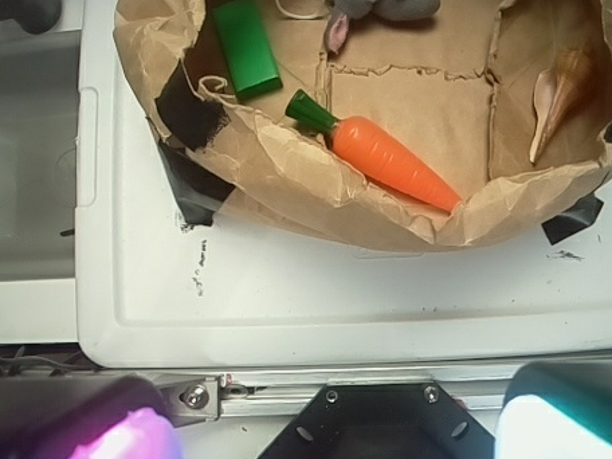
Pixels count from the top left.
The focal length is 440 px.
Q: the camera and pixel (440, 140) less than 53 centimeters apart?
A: Yep.
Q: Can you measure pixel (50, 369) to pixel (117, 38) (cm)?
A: 23.9 centimeters.
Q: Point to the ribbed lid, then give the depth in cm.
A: The camera can't see the ribbed lid from here.
